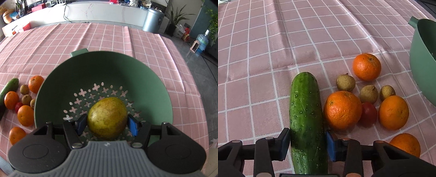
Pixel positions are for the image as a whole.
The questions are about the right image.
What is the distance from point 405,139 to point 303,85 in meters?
0.14

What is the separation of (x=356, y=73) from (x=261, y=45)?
0.568 ft

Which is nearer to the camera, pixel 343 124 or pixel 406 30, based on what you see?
pixel 343 124

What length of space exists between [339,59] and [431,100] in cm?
17.4

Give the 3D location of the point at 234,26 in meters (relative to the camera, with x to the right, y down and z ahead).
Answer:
(-0.205, -0.145, 0.280)

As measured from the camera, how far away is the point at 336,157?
0.332ft

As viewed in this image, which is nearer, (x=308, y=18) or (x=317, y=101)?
(x=317, y=101)

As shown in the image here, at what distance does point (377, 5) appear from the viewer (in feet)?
1.32

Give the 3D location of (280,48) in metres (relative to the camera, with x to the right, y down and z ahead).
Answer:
(-0.079, -0.069, 0.247)

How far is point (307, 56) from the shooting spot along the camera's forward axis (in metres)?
0.24

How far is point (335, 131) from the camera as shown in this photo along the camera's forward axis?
0.19 meters

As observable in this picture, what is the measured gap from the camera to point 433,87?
191 millimetres

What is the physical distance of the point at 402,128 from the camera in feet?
0.65

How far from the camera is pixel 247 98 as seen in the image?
194 mm

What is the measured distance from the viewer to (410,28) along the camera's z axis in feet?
1.16

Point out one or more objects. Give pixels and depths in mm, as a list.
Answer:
- red tomato [369, 114]: 183 mm
- green cucumber [306, 121]: 146 mm
- table cloth [247, 52]: 241 mm
- colander [431, 74]: 184 mm

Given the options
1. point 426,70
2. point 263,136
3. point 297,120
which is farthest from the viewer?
point 426,70

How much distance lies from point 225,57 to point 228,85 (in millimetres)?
71
